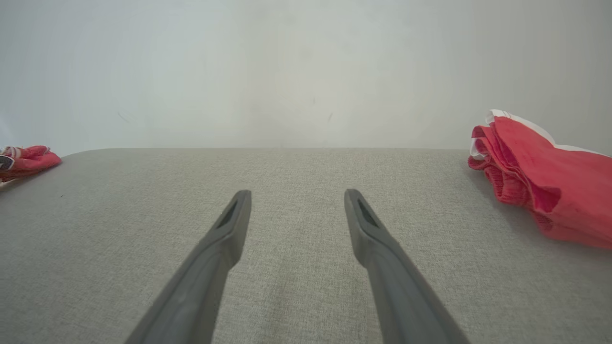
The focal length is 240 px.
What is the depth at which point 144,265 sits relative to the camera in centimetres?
18.1

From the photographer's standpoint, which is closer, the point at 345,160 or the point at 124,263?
the point at 124,263

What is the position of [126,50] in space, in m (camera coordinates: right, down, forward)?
(-0.403, -0.309, 0.501)

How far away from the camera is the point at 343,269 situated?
0.163m

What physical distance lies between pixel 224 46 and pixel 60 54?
472mm

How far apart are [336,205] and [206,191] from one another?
0.146 meters

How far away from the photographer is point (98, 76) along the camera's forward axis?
550mm

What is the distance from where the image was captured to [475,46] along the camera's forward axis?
0.358 m

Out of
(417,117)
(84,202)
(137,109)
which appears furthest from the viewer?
(137,109)

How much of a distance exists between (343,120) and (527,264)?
0.382 meters

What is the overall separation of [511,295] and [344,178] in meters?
0.169

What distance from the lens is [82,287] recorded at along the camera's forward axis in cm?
16.9

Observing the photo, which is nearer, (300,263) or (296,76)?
(300,263)

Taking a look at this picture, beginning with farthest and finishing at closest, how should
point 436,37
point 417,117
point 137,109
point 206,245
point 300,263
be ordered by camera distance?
point 137,109
point 417,117
point 436,37
point 300,263
point 206,245

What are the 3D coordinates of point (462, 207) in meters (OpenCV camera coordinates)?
(0.136, 0.016, 0.201)

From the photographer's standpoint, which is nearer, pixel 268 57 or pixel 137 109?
pixel 268 57

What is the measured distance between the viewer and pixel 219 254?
7.6 centimetres

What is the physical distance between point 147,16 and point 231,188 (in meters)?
0.463

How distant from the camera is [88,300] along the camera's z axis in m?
0.159

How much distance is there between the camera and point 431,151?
311 mm

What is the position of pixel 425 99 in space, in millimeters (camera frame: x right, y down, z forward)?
(214, -163, 416)

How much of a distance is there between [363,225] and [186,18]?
21.76 inches

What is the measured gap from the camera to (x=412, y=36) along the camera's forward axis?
37.2 centimetres
